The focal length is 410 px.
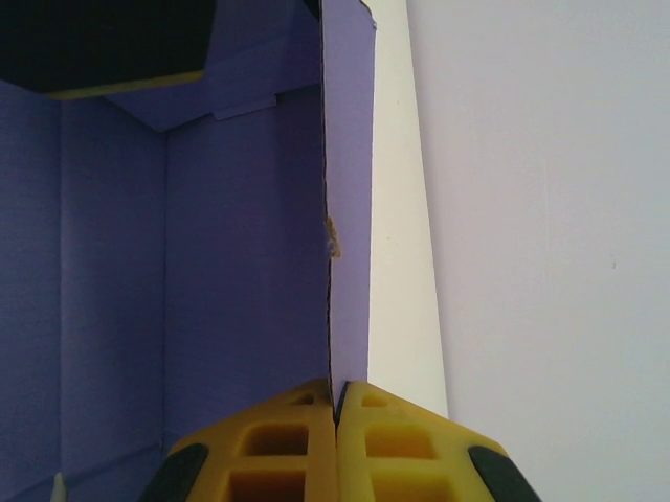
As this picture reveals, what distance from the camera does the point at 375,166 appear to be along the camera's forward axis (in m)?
0.35

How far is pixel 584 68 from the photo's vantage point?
369 mm

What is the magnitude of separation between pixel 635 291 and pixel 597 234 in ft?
0.22

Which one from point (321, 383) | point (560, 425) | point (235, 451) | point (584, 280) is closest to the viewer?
point (235, 451)

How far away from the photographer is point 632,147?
0.37 metres

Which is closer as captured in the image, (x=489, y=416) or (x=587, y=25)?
(x=587, y=25)

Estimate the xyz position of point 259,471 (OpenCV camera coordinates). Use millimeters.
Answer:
(-11, 32, 59)

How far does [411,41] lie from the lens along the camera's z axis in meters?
0.43

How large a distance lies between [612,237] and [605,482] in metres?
0.28

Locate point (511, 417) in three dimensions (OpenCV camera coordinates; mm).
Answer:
(208, 201, 486)

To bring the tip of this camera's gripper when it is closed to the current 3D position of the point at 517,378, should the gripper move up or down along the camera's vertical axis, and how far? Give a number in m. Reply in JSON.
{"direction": "down", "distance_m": 0.112}

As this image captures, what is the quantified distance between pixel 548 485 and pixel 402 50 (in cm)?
52.2

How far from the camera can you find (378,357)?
0.35 meters

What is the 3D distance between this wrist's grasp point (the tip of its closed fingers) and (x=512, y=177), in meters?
0.39

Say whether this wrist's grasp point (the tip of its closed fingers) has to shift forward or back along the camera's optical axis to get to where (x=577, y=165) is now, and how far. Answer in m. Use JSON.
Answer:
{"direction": "forward", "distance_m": 0.297}

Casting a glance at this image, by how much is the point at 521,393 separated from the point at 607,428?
0.291 feet

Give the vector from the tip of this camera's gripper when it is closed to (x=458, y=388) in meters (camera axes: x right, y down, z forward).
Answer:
(0.151, 0.138, 0.419)

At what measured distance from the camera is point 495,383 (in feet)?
1.59

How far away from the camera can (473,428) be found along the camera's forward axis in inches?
20.29

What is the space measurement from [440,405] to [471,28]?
0.41 metres

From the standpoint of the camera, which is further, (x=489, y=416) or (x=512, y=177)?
(x=489, y=416)

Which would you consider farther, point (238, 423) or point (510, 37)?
point (510, 37)

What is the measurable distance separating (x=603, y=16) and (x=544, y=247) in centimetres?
21.4

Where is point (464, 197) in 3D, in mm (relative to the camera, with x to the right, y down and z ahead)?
(140, -59, 451)

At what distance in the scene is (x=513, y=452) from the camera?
0.49m

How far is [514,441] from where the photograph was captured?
1.613ft

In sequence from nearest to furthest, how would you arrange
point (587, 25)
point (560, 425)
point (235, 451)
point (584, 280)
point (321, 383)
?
point (235, 451) < point (321, 383) < point (587, 25) < point (584, 280) < point (560, 425)
